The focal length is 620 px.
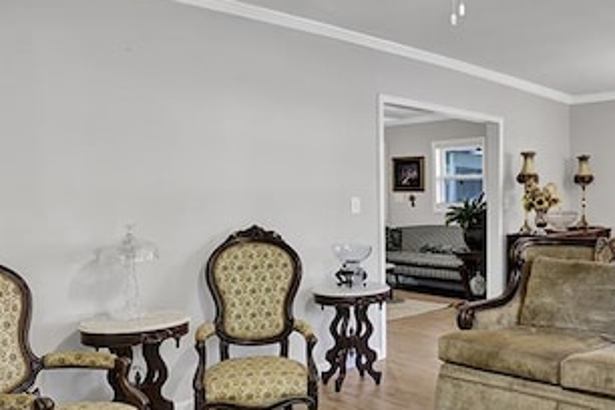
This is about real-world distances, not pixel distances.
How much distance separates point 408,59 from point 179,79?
2211 mm

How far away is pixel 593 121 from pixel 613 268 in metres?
4.37

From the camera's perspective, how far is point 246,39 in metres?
4.31

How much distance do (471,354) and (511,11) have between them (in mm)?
2333

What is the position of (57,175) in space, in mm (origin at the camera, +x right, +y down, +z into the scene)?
(-1316, -154, 3545)

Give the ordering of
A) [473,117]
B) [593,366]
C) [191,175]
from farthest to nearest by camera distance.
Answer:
[473,117]
[191,175]
[593,366]

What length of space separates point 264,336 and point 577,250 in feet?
7.01

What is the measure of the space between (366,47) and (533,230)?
314cm

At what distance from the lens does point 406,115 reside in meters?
9.20

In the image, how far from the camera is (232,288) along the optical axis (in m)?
3.98

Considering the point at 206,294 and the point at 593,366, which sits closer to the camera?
the point at 593,366

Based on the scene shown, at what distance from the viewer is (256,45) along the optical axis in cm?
436

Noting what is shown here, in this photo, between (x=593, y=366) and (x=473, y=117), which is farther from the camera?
(x=473, y=117)

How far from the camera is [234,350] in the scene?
4.27m

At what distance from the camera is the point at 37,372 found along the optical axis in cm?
317

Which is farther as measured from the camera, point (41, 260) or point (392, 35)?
point (392, 35)

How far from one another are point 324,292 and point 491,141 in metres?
3.07

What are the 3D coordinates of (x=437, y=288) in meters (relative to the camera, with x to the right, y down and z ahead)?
(1.81, 1.16, 8.45)

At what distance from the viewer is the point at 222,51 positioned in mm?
4202

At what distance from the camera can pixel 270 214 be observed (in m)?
4.45

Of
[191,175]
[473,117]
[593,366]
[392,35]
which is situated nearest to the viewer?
[593,366]

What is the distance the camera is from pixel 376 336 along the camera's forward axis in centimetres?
512

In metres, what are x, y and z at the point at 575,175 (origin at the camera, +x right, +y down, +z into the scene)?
(3.29, -0.36, 7.29)
